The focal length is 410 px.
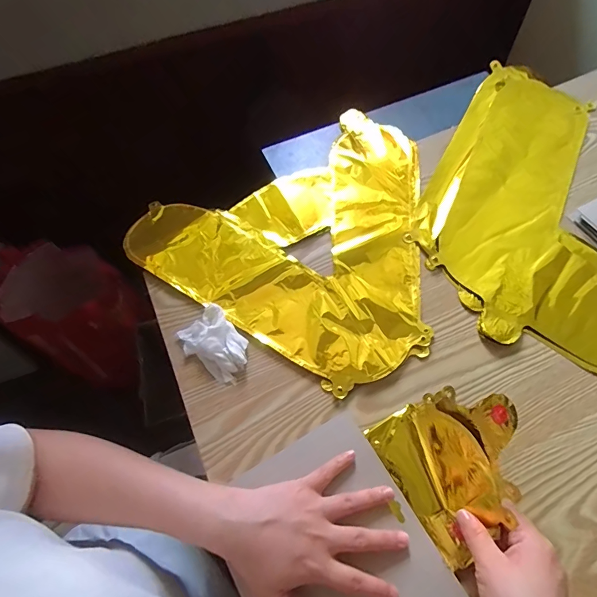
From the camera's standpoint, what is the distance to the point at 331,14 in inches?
33.17

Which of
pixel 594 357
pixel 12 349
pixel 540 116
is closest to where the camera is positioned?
pixel 594 357

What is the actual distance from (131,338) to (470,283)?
887 millimetres

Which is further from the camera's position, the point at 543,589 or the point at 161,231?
the point at 161,231

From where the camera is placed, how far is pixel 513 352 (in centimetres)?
43.9

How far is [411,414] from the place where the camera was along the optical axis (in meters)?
0.409

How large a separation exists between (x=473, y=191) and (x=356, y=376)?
0.300m

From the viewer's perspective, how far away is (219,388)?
436mm

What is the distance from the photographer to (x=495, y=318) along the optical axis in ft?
1.485

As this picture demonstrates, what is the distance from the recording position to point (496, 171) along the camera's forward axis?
1.809 feet

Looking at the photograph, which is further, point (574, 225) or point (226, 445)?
point (574, 225)

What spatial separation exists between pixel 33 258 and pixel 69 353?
256 mm

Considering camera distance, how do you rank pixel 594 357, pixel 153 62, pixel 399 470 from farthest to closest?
pixel 153 62 → pixel 594 357 → pixel 399 470

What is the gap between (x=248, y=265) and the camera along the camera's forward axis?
0.508 metres

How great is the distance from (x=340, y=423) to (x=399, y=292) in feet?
0.540

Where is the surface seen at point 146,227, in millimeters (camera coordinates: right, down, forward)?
(-204, -94, 547)

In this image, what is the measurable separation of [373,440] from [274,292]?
0.632 feet

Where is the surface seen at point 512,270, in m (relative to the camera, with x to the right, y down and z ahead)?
(0.254, -0.033, 0.481)

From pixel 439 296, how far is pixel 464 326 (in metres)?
0.044

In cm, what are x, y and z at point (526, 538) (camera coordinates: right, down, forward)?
(17.2, 18.2, 30.7)

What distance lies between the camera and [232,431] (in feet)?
1.356

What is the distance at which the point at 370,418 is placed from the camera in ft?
1.359

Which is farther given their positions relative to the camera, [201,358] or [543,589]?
[201,358]
